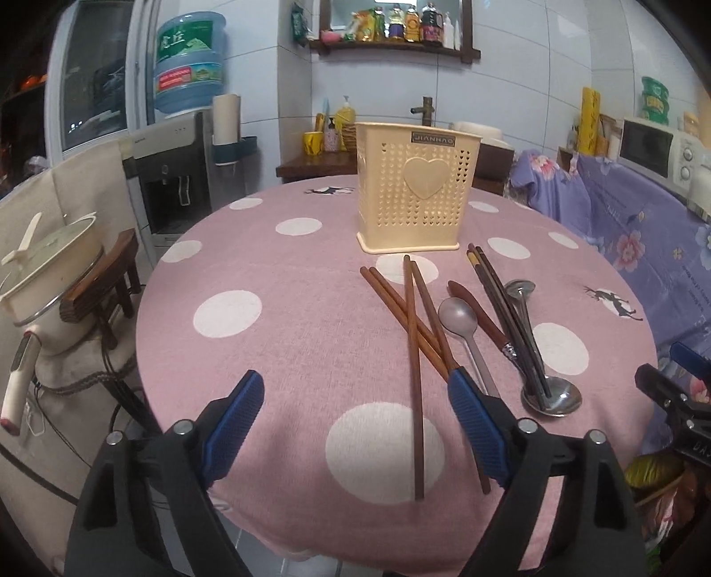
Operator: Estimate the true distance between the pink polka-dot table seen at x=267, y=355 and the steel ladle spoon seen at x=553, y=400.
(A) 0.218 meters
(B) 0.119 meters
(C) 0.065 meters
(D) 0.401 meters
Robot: A
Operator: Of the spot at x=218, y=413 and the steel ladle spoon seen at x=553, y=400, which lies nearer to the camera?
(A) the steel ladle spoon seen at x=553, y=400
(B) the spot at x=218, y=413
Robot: B
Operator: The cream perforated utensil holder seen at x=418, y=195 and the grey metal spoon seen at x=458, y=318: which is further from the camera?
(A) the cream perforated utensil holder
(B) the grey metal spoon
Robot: A
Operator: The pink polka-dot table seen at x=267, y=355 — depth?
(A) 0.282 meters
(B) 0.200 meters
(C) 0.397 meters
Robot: B
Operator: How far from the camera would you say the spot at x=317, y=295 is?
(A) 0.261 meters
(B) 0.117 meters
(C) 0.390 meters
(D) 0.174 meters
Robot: A
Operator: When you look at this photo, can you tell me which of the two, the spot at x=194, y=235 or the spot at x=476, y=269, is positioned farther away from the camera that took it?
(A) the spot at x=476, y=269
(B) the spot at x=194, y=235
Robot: B
